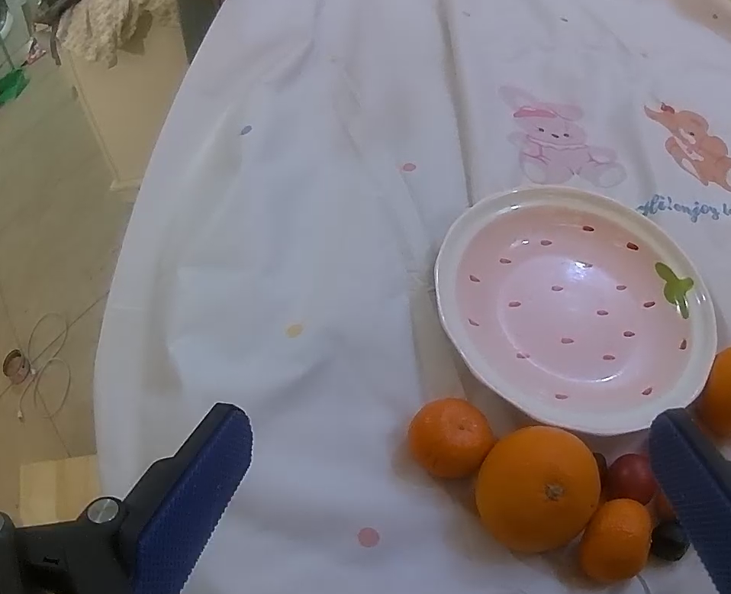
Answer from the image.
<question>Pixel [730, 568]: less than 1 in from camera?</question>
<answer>no</answer>
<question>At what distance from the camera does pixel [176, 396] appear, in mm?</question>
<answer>Around 247 mm.</answer>
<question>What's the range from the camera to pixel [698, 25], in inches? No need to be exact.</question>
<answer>It's about 23 in away.</answer>
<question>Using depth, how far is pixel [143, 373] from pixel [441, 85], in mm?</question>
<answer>Straight line: 382 mm.</answer>
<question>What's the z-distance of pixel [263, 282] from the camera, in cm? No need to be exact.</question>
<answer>It's roughly 29 cm from the lens.</answer>
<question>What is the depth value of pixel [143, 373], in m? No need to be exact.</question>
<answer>Approximately 0.28 m.</answer>
